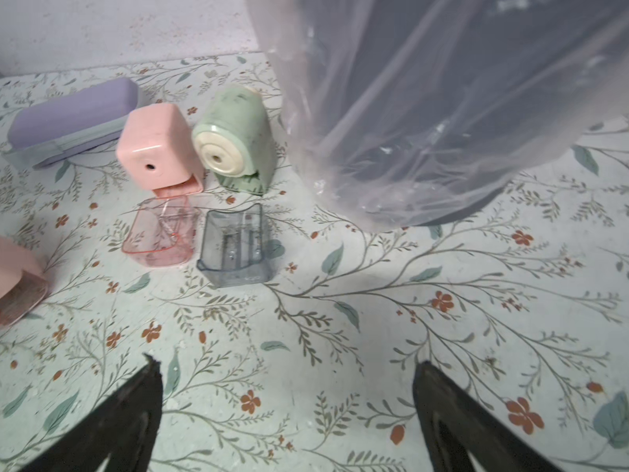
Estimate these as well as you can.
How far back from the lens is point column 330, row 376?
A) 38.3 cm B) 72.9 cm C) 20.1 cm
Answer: C
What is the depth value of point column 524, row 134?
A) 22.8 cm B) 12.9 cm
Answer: B
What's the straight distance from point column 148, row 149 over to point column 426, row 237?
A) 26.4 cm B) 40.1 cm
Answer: A
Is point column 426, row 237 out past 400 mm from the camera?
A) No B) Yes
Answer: A
